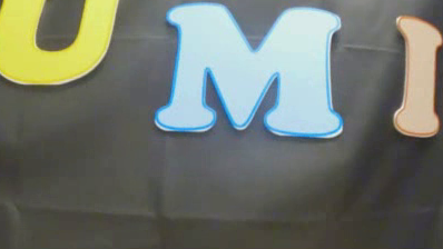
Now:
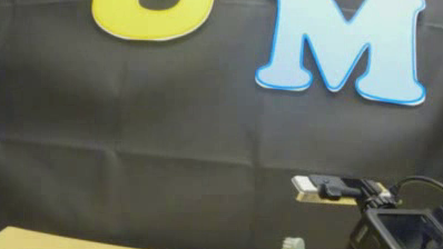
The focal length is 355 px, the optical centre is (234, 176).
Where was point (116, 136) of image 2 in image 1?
[14, 188]
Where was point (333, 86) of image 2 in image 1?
[239, 123]
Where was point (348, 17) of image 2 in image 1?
[255, 45]
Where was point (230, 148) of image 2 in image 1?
[131, 197]
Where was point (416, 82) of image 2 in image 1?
[332, 112]
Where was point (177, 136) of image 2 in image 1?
[74, 186]
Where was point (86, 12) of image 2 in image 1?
out of view
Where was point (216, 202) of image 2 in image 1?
out of view
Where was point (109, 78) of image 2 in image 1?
[5, 126]
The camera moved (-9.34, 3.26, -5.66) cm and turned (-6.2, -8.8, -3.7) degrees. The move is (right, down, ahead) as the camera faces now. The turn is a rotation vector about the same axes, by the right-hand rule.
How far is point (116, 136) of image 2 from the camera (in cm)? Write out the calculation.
Same point in image 1: (14, 188)
Lens distortion: too large to triangulate
Depth ~ 77.8 cm
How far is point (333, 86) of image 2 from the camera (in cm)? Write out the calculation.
Same point in image 1: (239, 123)
Lens distortion: too large to triangulate
Depth ~ 77.1 cm
